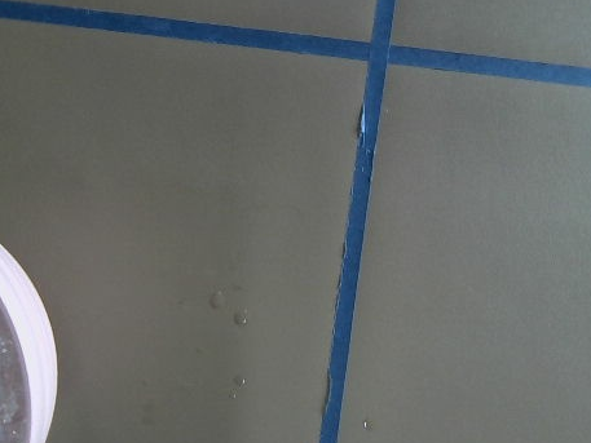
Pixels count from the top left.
Has the spot at (x=398, y=98) got more than 60 cm of space between it and the camera?
A. Yes
B. No
Answer:
B
Has the spot at (x=408, y=265) got more than 70 cm of space between it and the camera?
A. No
B. Yes
Answer:
A
Has the spot at (x=561, y=346) got more than 67 cm of space between it and the camera?
A. No
B. Yes
Answer:
A
